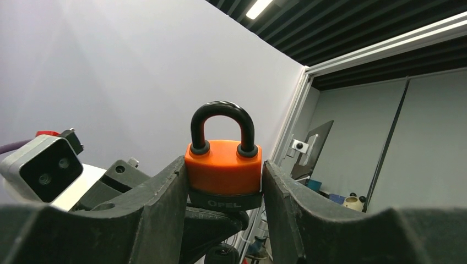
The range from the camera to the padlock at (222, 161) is 12 centimeters.
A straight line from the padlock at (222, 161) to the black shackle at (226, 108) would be 3 centimeters long.
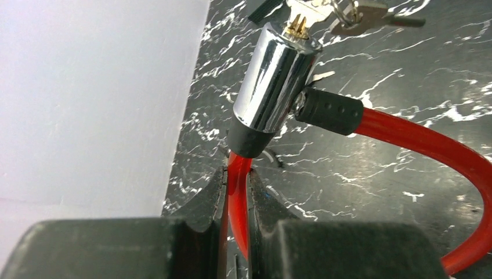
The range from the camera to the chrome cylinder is 9 centimeters.
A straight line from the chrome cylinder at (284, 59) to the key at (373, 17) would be 4 centimeters long.
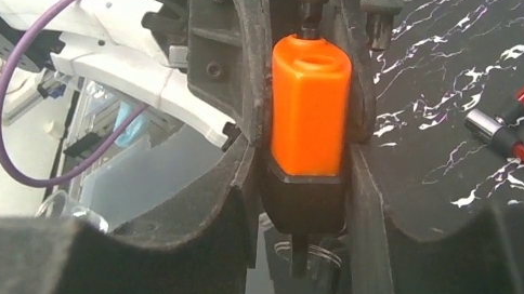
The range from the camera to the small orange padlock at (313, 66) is 11 centimeters.
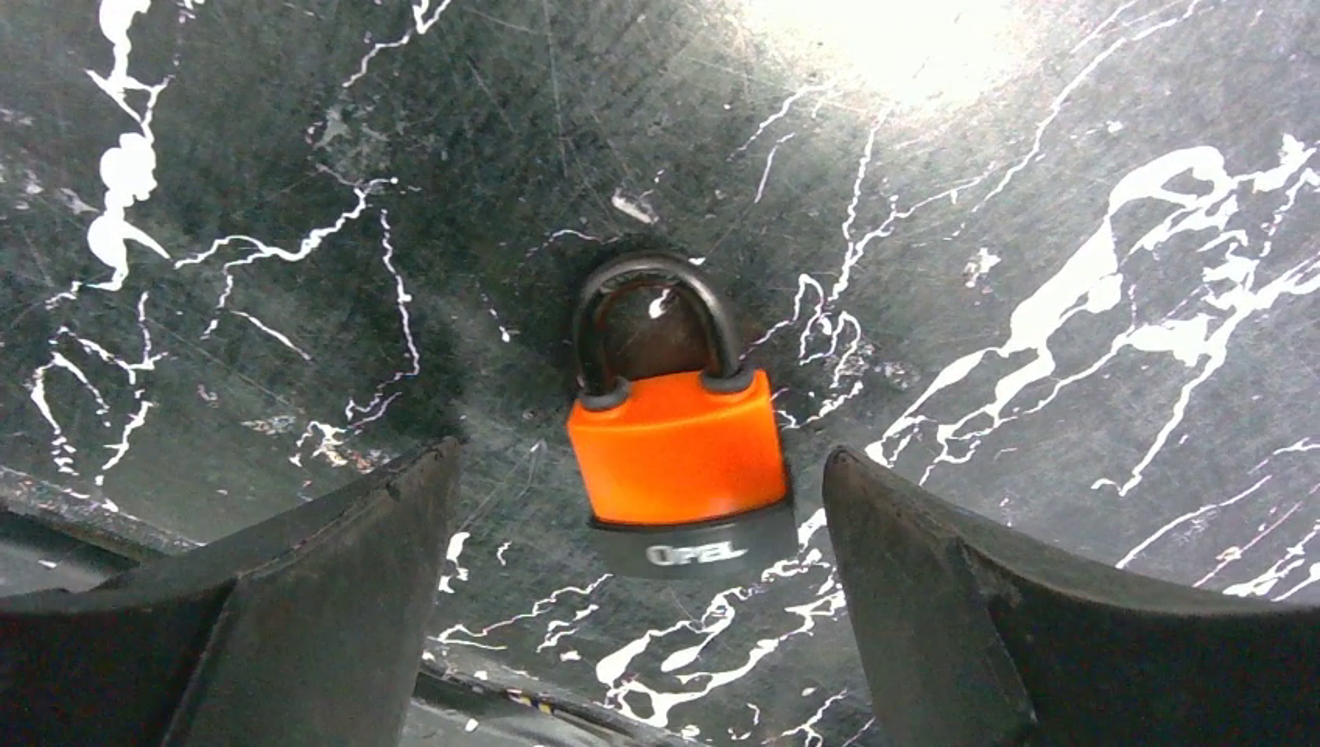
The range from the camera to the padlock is 13 centimeters.
